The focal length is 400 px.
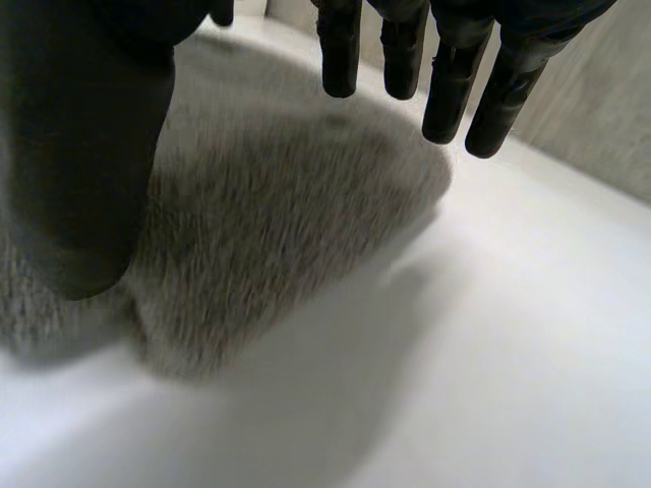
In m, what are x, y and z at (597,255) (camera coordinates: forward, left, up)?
(0.373, -0.259, -0.014)

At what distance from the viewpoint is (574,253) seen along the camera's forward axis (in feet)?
1.196

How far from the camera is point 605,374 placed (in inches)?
10.29

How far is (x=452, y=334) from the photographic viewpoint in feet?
0.822

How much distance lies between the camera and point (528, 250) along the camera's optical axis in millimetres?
350

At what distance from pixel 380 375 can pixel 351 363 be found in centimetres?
1.7

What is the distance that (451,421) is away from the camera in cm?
20.6

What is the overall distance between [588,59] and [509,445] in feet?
1.666

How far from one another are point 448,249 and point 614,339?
13.4 cm

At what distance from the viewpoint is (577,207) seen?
0.443 m

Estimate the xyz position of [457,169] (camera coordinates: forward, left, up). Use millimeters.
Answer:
(438, -148, 78)

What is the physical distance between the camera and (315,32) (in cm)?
75.1

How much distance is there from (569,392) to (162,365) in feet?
0.771

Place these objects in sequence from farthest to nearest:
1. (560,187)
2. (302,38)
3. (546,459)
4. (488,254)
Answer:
(302,38)
(560,187)
(488,254)
(546,459)

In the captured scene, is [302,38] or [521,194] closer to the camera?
[521,194]

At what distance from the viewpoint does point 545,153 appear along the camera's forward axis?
55.9 cm

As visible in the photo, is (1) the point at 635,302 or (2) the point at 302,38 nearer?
(1) the point at 635,302

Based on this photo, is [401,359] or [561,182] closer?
[401,359]

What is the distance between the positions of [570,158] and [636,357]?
348 millimetres

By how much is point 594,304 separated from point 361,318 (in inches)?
8.08

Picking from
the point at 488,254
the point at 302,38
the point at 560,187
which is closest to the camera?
the point at 488,254

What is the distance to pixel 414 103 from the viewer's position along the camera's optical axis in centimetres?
59.1

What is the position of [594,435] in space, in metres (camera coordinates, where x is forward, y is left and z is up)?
(0.226, -0.155, -0.111)
